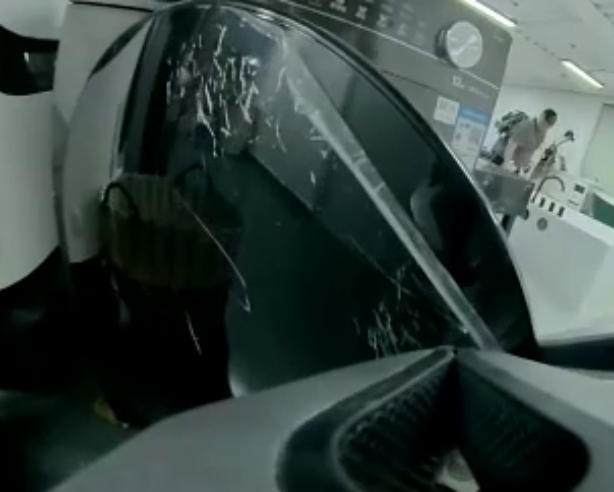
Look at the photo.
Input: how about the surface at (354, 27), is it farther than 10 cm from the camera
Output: Yep.
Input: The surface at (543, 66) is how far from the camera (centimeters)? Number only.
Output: 360
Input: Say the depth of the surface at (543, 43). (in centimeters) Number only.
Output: 304
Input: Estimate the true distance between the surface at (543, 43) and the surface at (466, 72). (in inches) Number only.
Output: 198
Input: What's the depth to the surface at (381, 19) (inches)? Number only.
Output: 12
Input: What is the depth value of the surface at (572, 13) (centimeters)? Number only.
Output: 199
